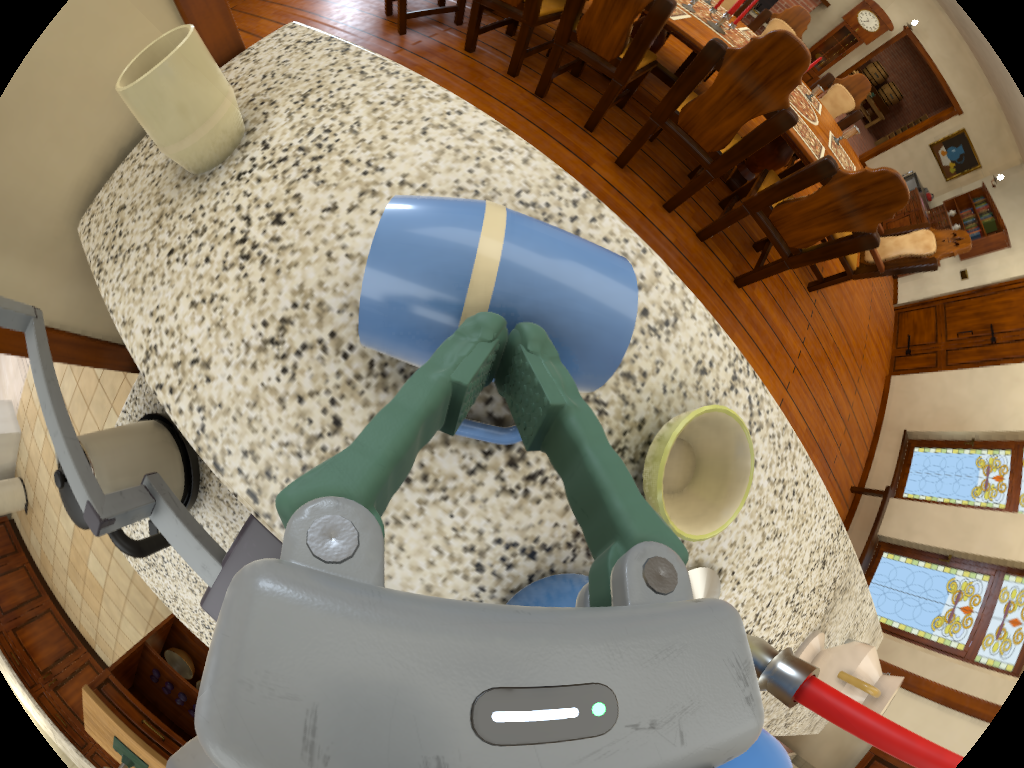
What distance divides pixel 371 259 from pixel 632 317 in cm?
12.6

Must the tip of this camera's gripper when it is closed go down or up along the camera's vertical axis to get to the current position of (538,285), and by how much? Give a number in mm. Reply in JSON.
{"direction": "up", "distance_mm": 29}

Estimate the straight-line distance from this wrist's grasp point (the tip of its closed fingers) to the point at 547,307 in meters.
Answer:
0.034

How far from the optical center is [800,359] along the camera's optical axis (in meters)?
1.840

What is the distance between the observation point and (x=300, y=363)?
0.213 m

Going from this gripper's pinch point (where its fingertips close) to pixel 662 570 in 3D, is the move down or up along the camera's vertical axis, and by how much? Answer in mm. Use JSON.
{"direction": "down", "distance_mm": 53}

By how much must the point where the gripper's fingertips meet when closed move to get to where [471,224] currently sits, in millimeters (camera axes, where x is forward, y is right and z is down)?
(9, -14, -56)

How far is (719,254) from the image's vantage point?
1717 mm

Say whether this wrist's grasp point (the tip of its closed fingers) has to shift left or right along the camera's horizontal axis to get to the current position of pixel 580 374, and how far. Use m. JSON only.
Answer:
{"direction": "right", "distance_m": 0.039}

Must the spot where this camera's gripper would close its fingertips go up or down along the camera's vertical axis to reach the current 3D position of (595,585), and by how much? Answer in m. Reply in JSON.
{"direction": "down", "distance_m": 0.060}

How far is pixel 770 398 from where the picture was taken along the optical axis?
0.978 feet

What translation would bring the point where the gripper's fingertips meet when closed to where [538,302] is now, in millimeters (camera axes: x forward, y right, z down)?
(17, 16, -22)

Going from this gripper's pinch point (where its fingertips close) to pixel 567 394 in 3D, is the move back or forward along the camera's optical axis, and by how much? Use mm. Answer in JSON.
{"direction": "back", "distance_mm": 26}

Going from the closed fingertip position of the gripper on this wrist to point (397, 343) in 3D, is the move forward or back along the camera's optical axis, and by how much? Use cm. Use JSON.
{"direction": "forward", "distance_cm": 2.4}

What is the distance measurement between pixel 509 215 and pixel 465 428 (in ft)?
0.424

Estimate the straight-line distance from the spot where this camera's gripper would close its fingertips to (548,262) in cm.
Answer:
4.9

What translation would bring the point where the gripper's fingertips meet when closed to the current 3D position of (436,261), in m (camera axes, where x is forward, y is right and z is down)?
(0.004, -0.027, -0.037)

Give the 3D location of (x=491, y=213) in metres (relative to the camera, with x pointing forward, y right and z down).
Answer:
(0.150, -0.009, -0.078)

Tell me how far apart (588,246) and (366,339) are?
0.121 m

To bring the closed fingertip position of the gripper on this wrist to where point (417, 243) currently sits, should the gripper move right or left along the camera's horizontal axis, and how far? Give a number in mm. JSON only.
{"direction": "left", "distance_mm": 36}
